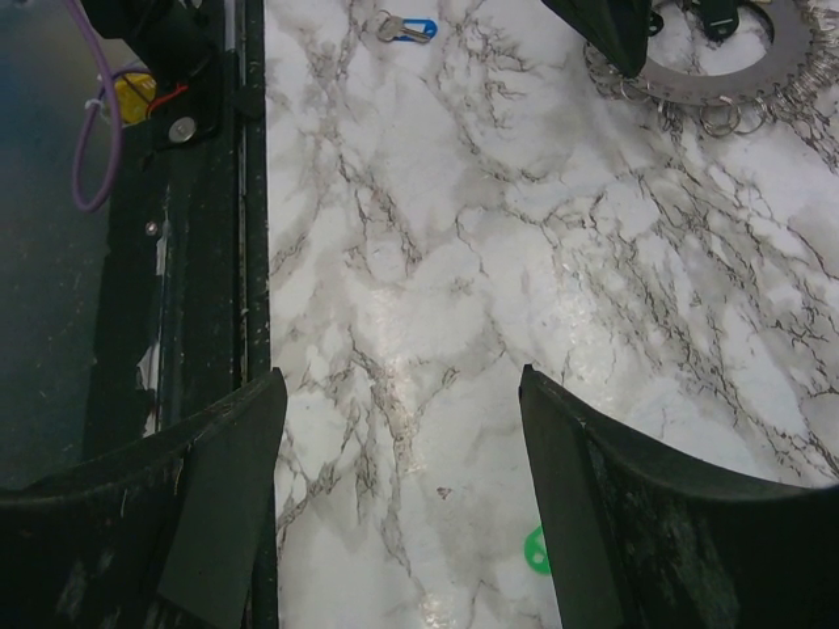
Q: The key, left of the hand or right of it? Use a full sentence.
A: The side of the gripper that the key is on is the left.
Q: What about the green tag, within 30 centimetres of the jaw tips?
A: Yes.
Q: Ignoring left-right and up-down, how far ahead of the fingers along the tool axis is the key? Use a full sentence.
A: To be level with the key, the gripper must still advance 40.6 centimetres.
